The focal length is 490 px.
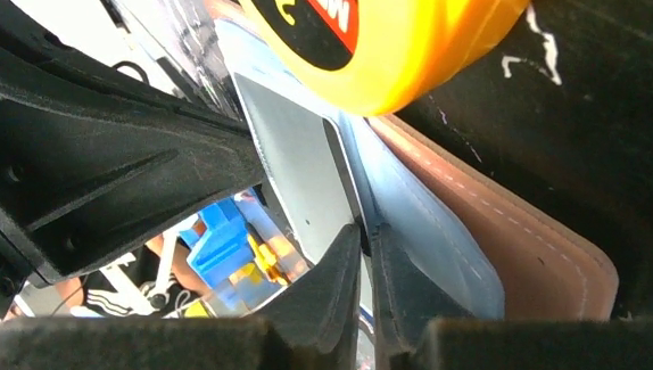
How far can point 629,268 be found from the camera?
69 millimetres

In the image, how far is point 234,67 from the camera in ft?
0.553

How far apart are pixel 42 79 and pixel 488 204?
131mm

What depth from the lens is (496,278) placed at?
9.9 centimetres

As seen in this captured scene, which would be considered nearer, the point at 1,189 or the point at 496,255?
the point at 496,255

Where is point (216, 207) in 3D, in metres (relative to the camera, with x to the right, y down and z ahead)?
(-0.180, 0.037, 0.841)

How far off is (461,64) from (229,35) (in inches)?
4.82

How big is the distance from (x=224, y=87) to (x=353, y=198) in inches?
6.36

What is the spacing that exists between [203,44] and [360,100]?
21.5 centimetres

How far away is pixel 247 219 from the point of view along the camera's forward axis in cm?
81.8

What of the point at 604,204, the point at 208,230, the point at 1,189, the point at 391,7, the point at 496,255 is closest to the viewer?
the point at 391,7

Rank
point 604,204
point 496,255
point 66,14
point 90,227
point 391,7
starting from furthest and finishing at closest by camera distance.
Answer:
point 66,14, point 90,227, point 496,255, point 604,204, point 391,7

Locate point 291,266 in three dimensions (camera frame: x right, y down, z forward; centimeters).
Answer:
(-4.2, 10.3, 63.6)

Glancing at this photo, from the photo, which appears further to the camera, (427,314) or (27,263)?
(27,263)

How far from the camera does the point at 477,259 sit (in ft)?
0.331

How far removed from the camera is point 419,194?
10.7 centimetres

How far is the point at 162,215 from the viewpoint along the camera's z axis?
0.182 metres

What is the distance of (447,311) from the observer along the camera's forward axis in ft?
0.268

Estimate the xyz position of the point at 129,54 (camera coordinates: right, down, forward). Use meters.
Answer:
(-0.275, -0.184, 0.711)

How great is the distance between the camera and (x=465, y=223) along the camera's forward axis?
0.326 feet

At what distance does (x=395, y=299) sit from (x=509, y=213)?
0.081 feet

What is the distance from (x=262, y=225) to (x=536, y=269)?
0.664 meters

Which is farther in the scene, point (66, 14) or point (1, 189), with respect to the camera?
point (66, 14)
